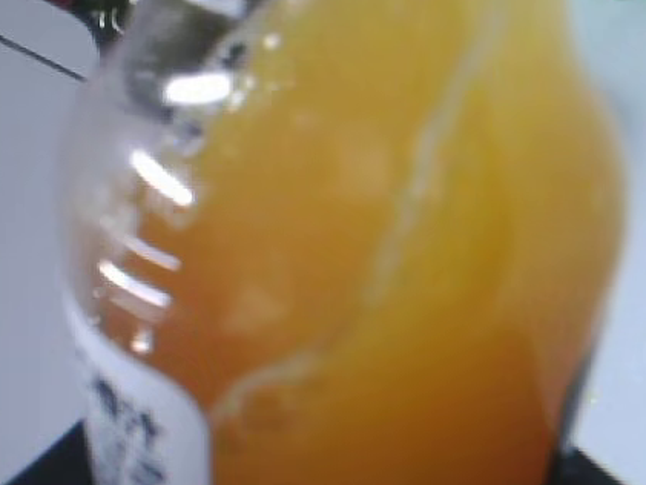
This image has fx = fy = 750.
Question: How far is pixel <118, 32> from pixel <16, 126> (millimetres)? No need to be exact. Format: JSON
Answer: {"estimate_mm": 204}

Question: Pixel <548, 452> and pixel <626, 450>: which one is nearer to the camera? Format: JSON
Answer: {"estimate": "pixel <548, 452>"}

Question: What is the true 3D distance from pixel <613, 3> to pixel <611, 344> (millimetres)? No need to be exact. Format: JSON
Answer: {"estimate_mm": 129}

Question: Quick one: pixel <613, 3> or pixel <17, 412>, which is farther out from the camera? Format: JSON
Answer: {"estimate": "pixel <17, 412>"}

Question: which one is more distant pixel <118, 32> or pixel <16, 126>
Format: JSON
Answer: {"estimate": "pixel <16, 126>"}

